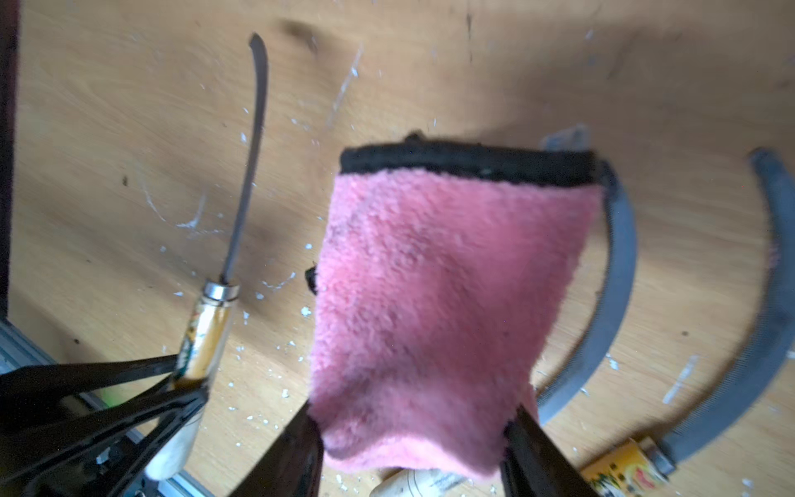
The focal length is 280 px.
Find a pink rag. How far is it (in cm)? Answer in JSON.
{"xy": [445, 266], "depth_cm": 7.5}
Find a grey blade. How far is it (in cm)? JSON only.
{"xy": [592, 349], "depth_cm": 17.2}
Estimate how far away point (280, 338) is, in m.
0.25
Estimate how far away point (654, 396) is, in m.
0.17
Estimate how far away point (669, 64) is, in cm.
15.0
